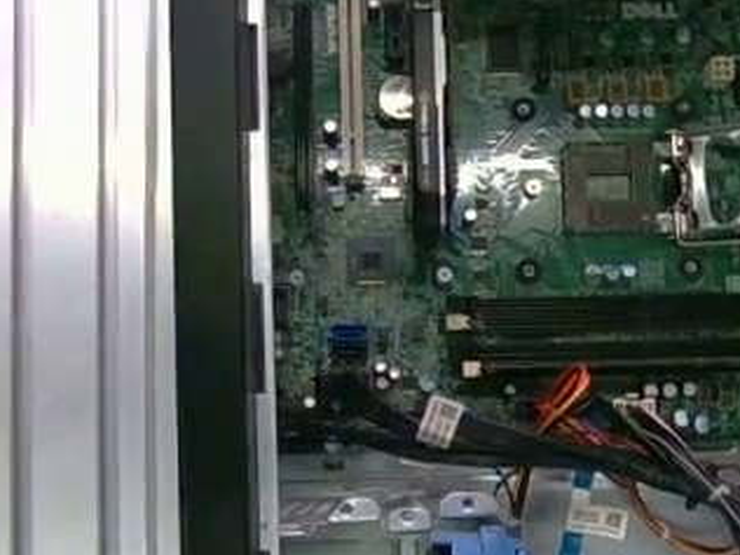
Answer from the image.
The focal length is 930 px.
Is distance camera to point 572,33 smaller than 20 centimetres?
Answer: no
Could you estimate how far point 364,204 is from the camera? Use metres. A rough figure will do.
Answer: about 0.43 metres
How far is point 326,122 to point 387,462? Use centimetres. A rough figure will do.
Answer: about 16 centimetres
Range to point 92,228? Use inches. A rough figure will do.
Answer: about 18 inches
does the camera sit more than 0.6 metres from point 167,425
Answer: no
